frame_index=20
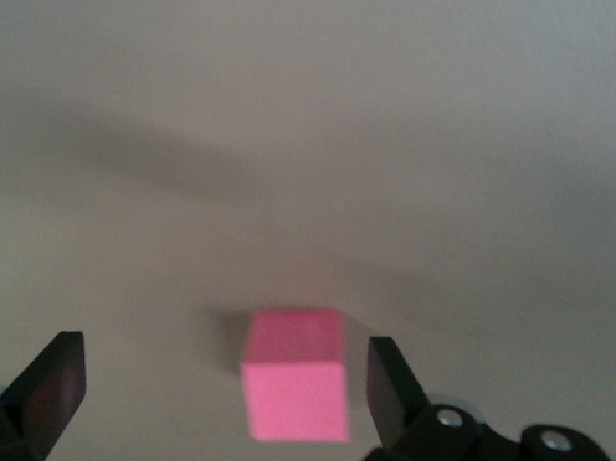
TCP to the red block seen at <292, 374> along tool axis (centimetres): 11.4
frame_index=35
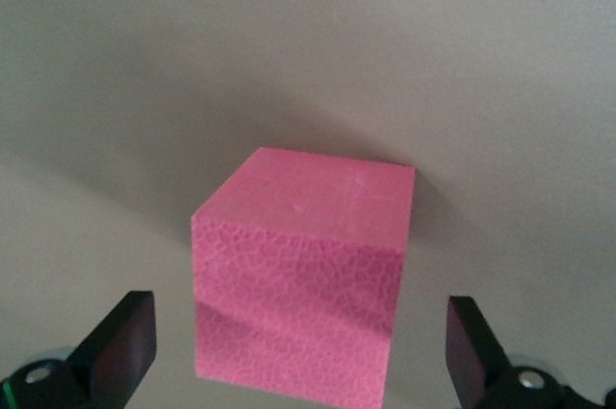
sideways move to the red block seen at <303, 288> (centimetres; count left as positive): -0.2
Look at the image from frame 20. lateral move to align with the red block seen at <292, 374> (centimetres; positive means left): -3.1
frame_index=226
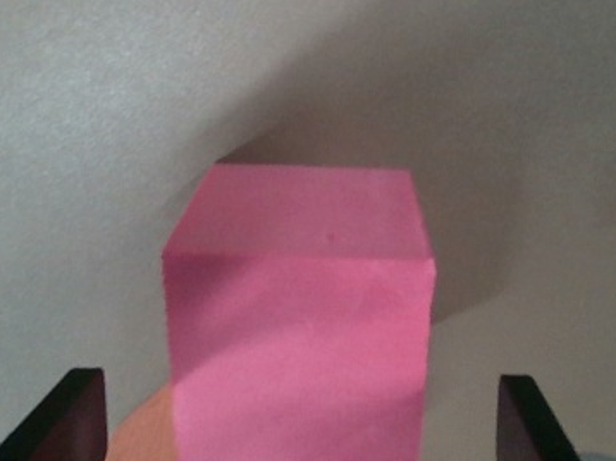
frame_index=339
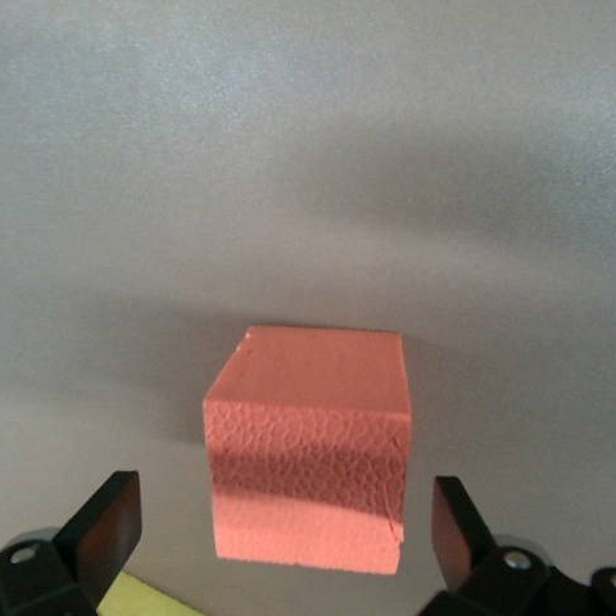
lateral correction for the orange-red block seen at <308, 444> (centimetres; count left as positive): -0.8
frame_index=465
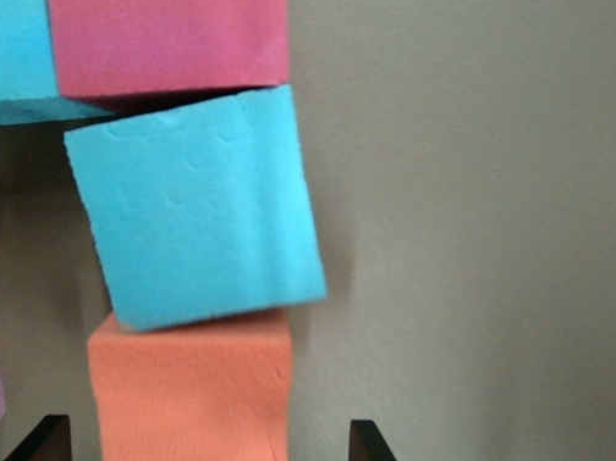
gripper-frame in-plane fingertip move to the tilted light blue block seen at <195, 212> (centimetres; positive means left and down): [0.2, -7.9]
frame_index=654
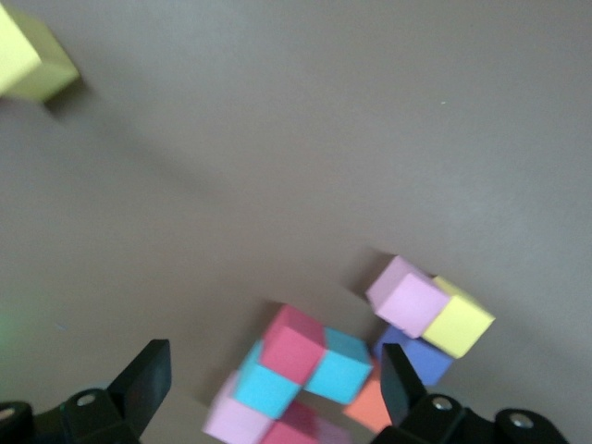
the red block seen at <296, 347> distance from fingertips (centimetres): 27.0
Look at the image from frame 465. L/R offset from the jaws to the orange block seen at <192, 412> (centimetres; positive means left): 0.4
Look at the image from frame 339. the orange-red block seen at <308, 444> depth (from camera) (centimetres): 14.5
